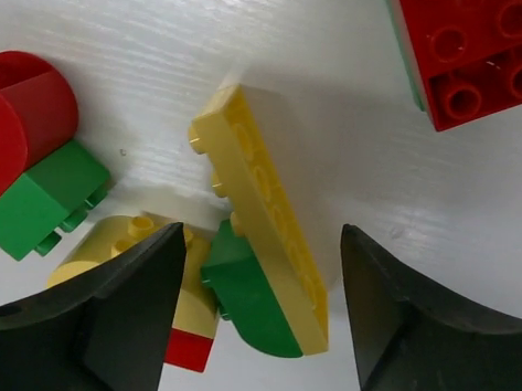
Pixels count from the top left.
Edge to edge, the green brick at 43,200 spans 0.023 m.
Comparing how far the yellow-on-red rounded brick at 109,239 and the yellow flat brick at 263,204 are from the camera, the nearer is the yellow flat brick.
The distance separating the red brick at 460,11 and the yellow-on-red rounded brick at 109,239 is roughly 0.134 m.
From the viewpoint of this photo, the red brick at 460,11 is 0.108 m away.
